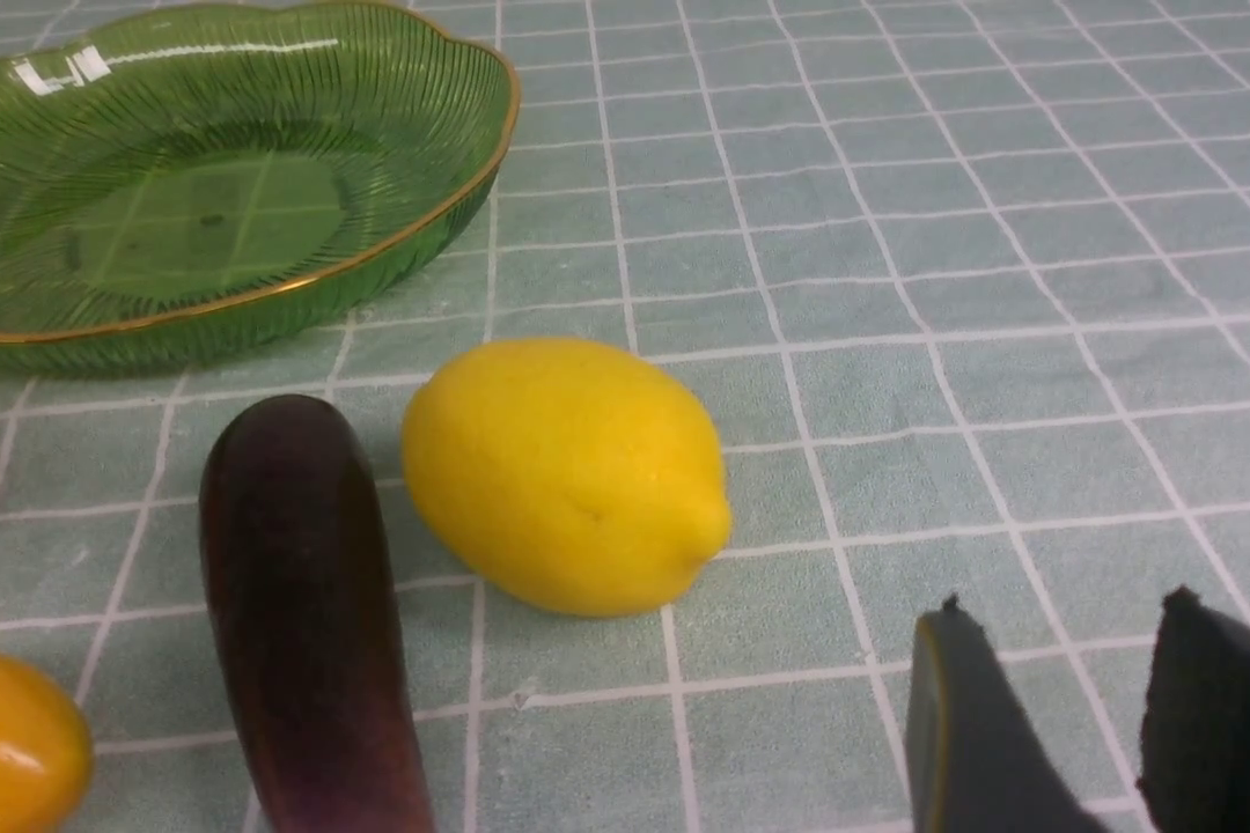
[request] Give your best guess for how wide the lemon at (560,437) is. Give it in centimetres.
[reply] 8.0 centimetres, roughly.
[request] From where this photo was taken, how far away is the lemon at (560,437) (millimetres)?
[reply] Around 237 millimetres.
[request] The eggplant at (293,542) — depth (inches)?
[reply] 8.8 inches, roughly.
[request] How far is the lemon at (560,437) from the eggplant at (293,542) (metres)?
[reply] Close to 0.061 metres.
